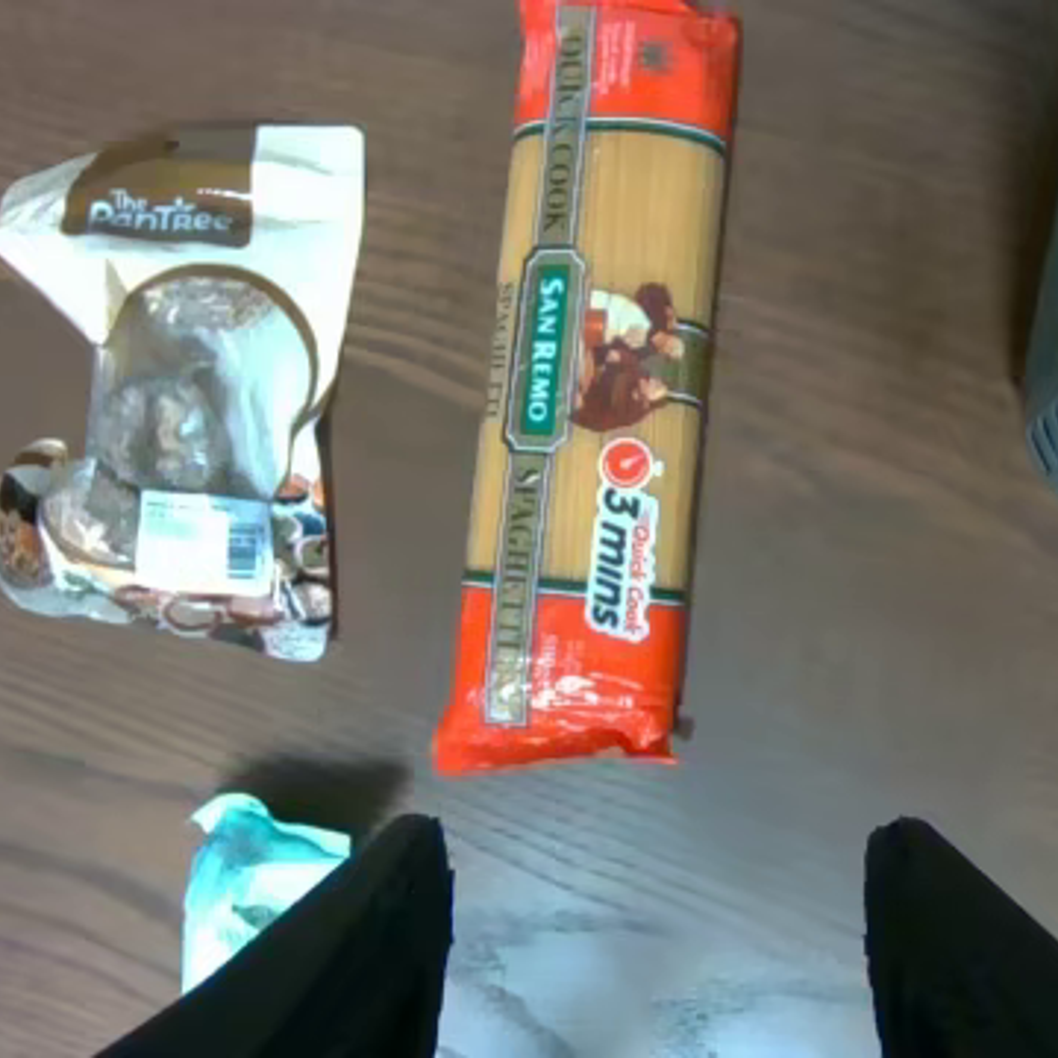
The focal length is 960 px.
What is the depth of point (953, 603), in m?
0.38
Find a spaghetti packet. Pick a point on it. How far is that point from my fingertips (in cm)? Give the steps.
Where the fingertips would meet: pixel (646, 869), depth ≈ 9.5 cm
Spaghetti packet: pixel (574, 592), depth ≈ 35.9 cm
Forward = object depth - fingertip depth = 35.9 - 9.5 = 26.4 cm
Right of the fingertips ≈ -3.0 cm
Down from the fingertips ≈ -1.1 cm
Distance = sqrt(forward^2 + right^2 + down^2) = sqrt(26.4^2 + (-3.0)^2 + (-1.1)^2) = 26.6 cm
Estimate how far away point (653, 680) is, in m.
0.36
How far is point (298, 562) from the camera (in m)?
0.40
